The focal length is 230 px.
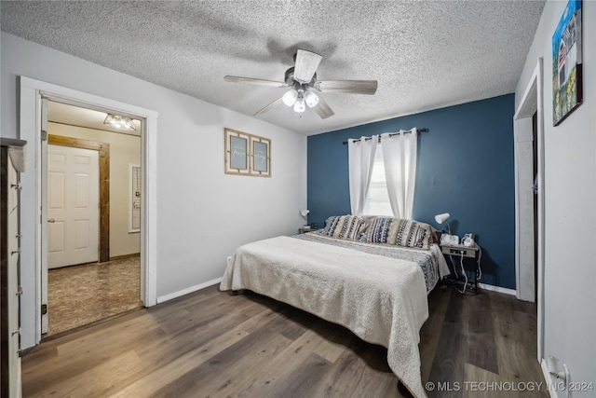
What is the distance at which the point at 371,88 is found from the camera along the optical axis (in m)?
1.91

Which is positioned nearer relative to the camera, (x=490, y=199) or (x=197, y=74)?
(x=197, y=74)

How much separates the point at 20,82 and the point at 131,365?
234 centimetres

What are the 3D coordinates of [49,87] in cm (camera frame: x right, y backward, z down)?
(-208, -190, -94)

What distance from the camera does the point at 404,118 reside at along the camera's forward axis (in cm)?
351

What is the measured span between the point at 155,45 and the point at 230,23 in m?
0.74

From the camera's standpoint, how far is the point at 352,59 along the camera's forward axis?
6.70ft

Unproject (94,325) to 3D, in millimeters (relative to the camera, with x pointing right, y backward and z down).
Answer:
(-1916, -2131, 1193)

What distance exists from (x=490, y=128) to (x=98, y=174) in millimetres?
6243

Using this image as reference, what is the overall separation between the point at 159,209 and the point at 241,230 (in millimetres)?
1219

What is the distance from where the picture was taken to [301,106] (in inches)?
84.7

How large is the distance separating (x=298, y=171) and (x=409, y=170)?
2053 millimetres

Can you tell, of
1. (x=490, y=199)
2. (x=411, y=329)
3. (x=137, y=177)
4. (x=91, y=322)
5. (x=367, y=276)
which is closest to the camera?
(x=411, y=329)

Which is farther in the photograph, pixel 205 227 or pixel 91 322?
pixel 205 227

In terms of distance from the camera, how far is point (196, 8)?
1.52 m

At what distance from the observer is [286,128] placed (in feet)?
13.9

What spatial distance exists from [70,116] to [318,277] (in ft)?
14.4

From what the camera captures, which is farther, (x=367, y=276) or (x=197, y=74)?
(x=197, y=74)

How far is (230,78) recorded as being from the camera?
6.15ft

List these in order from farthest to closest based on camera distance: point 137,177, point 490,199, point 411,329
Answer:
point 137,177 > point 490,199 > point 411,329

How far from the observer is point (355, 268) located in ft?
6.51

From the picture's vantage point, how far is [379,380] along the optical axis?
151 cm

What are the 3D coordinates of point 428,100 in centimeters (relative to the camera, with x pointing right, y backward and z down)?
(170, -294, -128)
